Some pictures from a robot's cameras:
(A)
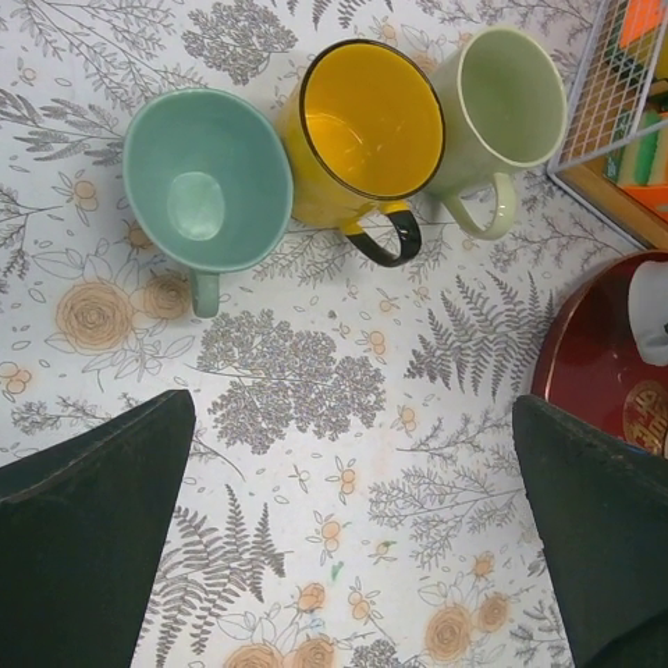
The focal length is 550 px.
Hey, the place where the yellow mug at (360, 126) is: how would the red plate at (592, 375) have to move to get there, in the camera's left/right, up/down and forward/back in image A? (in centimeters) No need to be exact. Left by 20 cm, then up by 17 cm, then back by 11 cm.
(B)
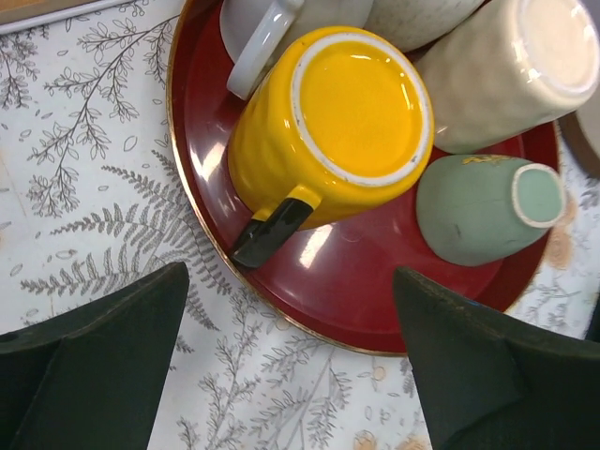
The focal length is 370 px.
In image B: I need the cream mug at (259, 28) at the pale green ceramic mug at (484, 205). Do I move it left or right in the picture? Right.
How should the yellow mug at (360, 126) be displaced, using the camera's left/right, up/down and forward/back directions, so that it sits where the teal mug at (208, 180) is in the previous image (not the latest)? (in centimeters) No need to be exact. Left by 9 cm, then down by 4 cm, then back by 2 cm.
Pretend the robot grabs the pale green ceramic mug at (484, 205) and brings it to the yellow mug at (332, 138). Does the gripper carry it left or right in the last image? Left.
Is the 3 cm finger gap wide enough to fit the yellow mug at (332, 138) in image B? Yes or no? No.
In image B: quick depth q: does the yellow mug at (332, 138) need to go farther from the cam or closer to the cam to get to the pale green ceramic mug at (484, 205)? Farther.
